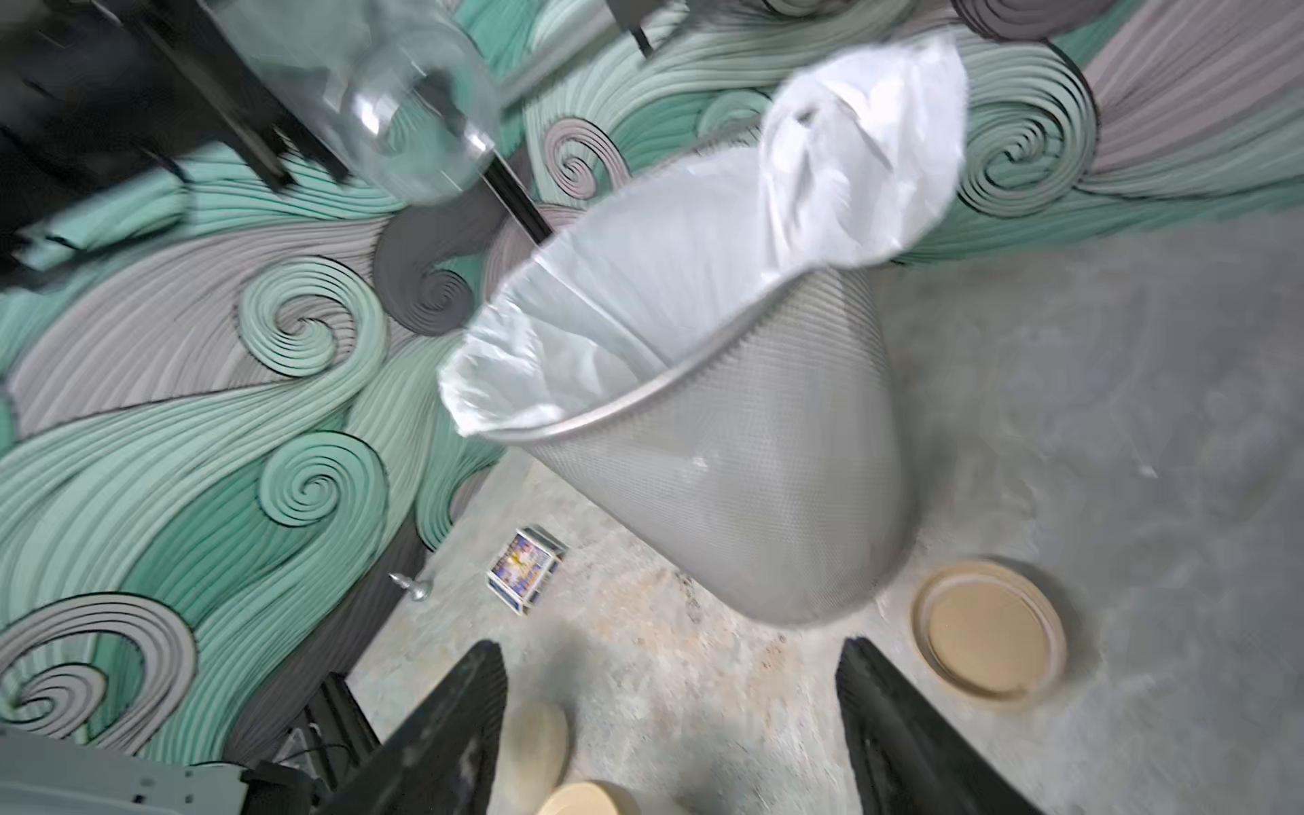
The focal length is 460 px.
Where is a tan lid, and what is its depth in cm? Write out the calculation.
Location: (989, 629)
Opposite edges: (946, 680), (1031, 583)
Apparent span = sqrt((1031 - 946)^2 + (680 - 583)^2) = 129 px
True span ≈ 8.2 cm
Distance = focal length * true span / apparent span = 460 * 8.2 / 129 = 29.2 cm
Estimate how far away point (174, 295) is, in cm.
55.9
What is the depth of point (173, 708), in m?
0.579
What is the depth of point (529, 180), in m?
0.822
